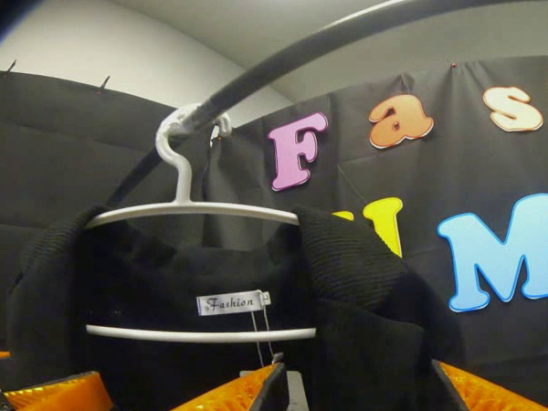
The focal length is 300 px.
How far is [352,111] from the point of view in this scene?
1088mm

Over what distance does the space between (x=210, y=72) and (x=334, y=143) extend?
2.030 metres

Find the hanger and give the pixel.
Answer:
[193,209]

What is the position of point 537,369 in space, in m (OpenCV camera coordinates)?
(0.591, 0.433, 0.365)

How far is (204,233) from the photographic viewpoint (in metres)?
1.182

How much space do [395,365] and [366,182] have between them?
85.4cm

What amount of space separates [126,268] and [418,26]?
2681 mm

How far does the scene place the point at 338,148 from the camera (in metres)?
1.042

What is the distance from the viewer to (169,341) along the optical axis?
16.8 centimetres

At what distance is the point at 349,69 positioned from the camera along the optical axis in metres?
2.510

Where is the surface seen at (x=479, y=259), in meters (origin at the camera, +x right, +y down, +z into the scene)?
(0.510, 0.147, 0.591)

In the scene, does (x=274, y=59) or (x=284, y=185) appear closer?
(x=274, y=59)

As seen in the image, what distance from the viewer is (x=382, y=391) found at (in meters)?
0.118

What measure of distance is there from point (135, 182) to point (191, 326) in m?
0.198

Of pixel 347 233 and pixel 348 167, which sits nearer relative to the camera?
pixel 347 233

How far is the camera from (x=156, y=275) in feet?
0.699

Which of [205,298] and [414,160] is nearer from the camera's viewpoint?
[205,298]

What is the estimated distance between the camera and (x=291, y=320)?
7.25 inches
